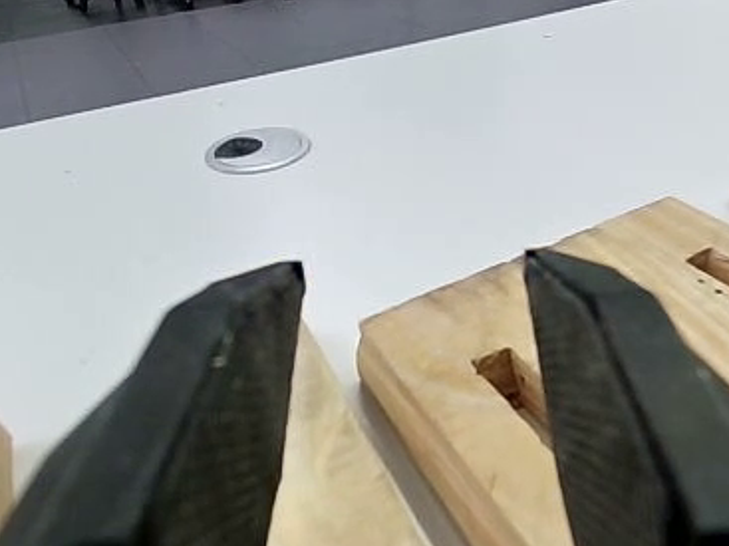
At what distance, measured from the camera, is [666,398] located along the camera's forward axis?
0.060 m

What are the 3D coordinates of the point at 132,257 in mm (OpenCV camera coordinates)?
(-103, -7, 271)

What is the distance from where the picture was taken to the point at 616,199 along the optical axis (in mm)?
289

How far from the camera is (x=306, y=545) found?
13.6 centimetres

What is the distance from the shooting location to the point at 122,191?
32.1 centimetres

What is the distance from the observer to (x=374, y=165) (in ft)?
1.093

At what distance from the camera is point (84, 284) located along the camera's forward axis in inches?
10.05

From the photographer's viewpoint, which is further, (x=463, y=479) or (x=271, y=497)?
(x=463, y=479)

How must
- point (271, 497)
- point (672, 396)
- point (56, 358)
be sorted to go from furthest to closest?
point (56, 358) → point (271, 497) → point (672, 396)

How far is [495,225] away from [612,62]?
0.251 meters

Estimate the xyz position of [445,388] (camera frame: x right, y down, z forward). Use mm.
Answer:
(22, 31, 160)

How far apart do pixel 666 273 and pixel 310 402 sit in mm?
122

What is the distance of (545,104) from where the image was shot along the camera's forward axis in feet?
1.282

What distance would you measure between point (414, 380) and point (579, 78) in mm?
343

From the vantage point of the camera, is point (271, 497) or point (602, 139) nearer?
point (271, 497)

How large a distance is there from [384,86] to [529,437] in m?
0.335

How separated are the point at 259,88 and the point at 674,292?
33.7 cm

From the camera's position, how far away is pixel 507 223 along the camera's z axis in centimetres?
27.8

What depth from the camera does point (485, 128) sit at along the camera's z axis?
36.5cm

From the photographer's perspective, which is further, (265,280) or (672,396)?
(265,280)

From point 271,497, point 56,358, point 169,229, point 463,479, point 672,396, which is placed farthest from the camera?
point 169,229

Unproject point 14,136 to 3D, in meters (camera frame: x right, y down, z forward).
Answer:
(-0.221, -0.087, 0.386)

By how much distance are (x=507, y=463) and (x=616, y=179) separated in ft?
0.691
